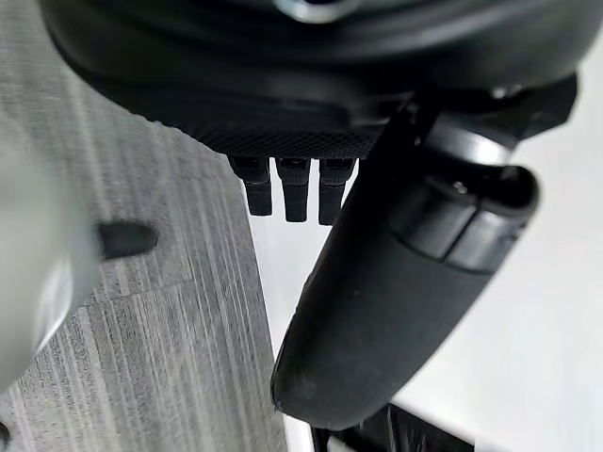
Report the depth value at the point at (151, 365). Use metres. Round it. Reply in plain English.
The point at (151, 365) lies at roughly 0.57m from the camera.
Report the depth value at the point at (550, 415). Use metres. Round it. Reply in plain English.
The point at (550, 415) lies at roughly 0.26m from the camera.
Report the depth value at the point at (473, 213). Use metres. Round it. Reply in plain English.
The point at (473, 213) lies at roughly 0.05m from the camera.
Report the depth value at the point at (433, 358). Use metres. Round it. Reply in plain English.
The point at (433, 358) lies at roughly 0.36m from the camera.
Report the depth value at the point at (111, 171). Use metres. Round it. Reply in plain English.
The point at (111, 171) lies at roughly 0.55m from the camera.
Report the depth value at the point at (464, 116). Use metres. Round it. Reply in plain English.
The point at (464, 116) lies at roughly 0.05m from the camera.
